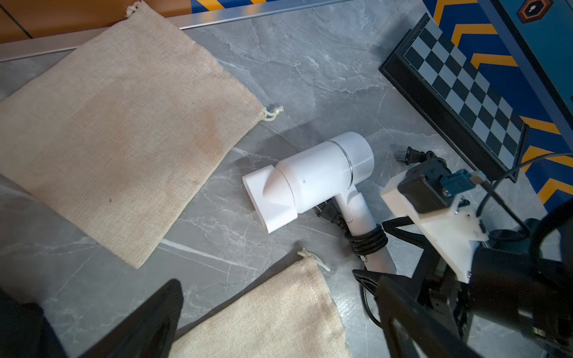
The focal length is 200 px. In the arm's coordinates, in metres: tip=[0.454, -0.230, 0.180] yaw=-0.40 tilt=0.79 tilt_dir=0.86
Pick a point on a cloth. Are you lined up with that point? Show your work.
Cloth: at (120, 131)
Spot straight below the gripper: (242, 257)
Gap right in the picture ≈ -0.146 m
Gap up in the picture ≈ 0.134 m
Picture right, in the arm's axes = (cos(yaw), sin(yaw)) = (cos(-0.40), sin(-0.40)) = (0.921, -0.389)
Picture up, in the arm's axes = (-sin(yaw), cos(yaw)) = (0.389, 0.921)
Move = gap right * picture right + gap up * picture up = -0.146 * (0.921, -0.389) + 0.134 * (0.389, 0.921) = (-0.082, 0.180) m
Goal = tip + move = (0.454, -0.230) + (-0.082, 0.180) = (0.372, -0.050) m
Length of the move = sqrt((-0.082)^2 + 0.180^2) = 0.198 m
Lined up (within 0.02 m)? 0.198 >= 0.02, so no
